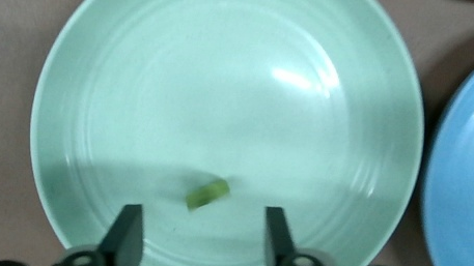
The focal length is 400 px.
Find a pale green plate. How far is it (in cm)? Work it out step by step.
Pixel: (232, 59)
Edges: (47, 213), (402, 41)
Apparent span = √((402 - 47)² + (213 - 41)²) = 394 px
True span ≈ 19.8 cm
Distance = focal length × true span / apparent span = 400 × 19.8 / 394 = 20.1 cm
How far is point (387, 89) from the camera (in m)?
0.22
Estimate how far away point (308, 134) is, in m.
0.23
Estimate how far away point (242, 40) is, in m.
0.22
